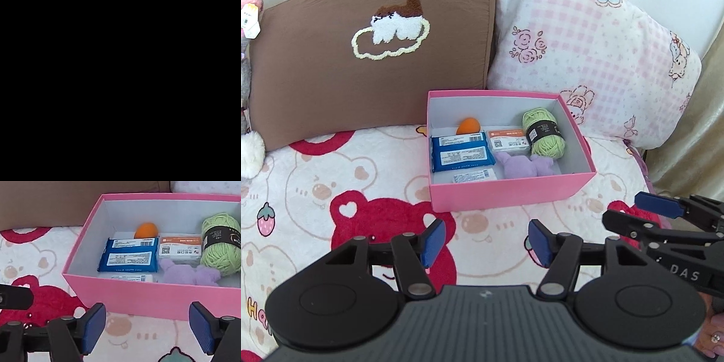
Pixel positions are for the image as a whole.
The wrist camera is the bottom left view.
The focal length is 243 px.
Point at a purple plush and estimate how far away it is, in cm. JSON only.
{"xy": [188, 275], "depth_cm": 40.2}
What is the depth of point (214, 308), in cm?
34.2
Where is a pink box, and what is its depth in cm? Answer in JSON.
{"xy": [159, 298], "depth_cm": 35.4}
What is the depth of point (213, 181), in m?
0.426
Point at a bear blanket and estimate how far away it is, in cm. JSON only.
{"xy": [35, 256], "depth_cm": 54.9}
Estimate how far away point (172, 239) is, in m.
0.473
